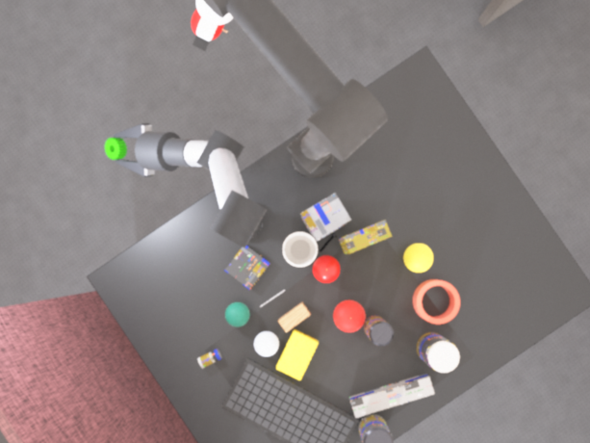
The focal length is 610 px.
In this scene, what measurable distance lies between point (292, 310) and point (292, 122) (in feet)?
3.658

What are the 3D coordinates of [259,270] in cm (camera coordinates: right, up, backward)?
(-8.3, -11.4, -141.5)

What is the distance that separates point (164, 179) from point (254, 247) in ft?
3.314

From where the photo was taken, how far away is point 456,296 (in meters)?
1.381

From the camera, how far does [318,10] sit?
7.764 feet

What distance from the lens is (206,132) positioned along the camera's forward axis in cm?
235.0

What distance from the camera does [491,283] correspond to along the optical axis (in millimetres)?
1430

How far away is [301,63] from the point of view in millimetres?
836

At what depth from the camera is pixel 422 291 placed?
4.537ft

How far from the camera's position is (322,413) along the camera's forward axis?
1.406 metres

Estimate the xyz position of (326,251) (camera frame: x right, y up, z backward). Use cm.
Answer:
(7.6, -7.2, -144.2)

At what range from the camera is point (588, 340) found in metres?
2.277

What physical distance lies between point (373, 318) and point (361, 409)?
214 mm

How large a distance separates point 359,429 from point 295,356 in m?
0.225

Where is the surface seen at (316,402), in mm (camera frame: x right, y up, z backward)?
(49, -421, -1405)

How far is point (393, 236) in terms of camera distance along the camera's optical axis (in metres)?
1.441

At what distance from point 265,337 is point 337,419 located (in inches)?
10.16
